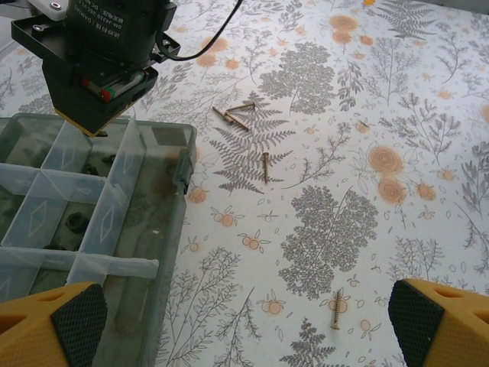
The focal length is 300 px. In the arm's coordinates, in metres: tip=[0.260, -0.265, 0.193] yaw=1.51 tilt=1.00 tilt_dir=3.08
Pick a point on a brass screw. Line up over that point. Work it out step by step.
Brass screw: pixel (335, 326)
Going straight down, the gripper lands at: (249, 343)
Offset right in the picture ≈ 0.073 m
Offset up in the picture ≈ 0.012 m
Picture right, in the arm's axes = (cos(yaw), sin(yaw)) = (cos(1.51), sin(1.51)) = (0.061, 0.998)
Picture up, in the arm's axes = (-sin(yaw), cos(yaw)) = (-0.998, 0.061)
Move = offset right · picture right + offset up · picture up = 0.073 · (0.061, 0.998) + 0.012 · (-0.998, 0.061) = (-0.008, 0.074) m
Goal = tip + move = (0.260, -0.265) + (-0.008, 0.074) = (0.252, -0.191) m
Length of the move = √((-0.008)² + 0.074²) = 0.074 m
Lined up before moving (within 0.02 m)? 0.074 ≥ 0.02, so no
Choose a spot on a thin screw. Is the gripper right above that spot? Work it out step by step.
Thin screw: pixel (248, 105)
Going straight down, the gripper lands at: (249, 343)
Offset right in the picture ≈ 0.003 m
Offset up in the picture ≈ 0.279 m
Picture right, in the arm's axes = (cos(yaw), sin(yaw)) = (cos(1.51), sin(1.51)) = (0.061, 0.998)
Picture up, in the arm's axes = (-sin(yaw), cos(yaw)) = (-0.998, 0.061)
Move = offset right · picture right + offset up · picture up = 0.003 · (0.061, 0.998) + 0.279 · (-0.998, 0.061) = (-0.278, 0.020) m
Goal = tip + move = (0.260, -0.265) + (-0.278, 0.020) = (-0.018, -0.245) m
Length of the move = √((-0.278)² + 0.020²) = 0.279 m
Lined up (within 0.02 m)? 0.279 ≥ 0.02, so no
